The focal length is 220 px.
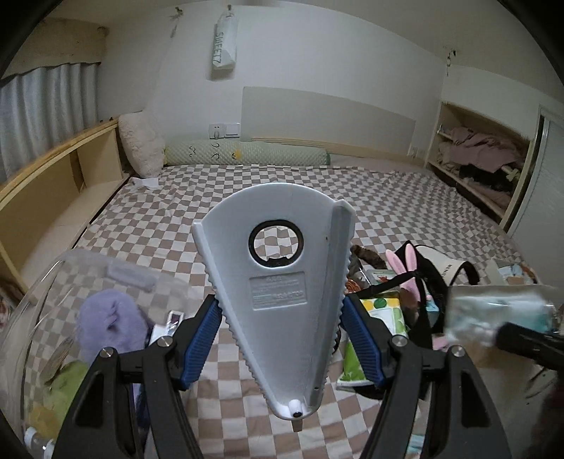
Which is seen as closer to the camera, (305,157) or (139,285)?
(139,285)

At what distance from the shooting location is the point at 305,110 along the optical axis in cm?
104.3

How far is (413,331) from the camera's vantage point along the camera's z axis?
30.9 cm

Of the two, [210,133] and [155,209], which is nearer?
[155,209]

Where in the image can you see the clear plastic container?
(52, 282)

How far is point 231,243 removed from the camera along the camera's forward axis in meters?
0.116

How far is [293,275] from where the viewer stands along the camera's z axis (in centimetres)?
11.8

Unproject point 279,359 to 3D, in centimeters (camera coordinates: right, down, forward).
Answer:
(-0.1, 6.6, 10.8)

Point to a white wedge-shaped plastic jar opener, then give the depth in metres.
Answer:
(278, 278), 0.117 metres

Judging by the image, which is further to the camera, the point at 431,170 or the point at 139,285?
the point at 431,170

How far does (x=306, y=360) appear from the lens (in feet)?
0.363

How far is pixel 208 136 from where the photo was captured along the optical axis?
1.054 metres

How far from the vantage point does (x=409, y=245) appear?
0.405 meters

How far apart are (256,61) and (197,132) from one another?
0.504 m

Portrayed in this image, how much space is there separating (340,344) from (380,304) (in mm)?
111

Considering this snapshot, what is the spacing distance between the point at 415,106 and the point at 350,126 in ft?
1.803

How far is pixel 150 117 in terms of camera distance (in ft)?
2.692

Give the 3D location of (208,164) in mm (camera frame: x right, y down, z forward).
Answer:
(-367, -394, 1015)

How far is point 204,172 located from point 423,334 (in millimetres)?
996
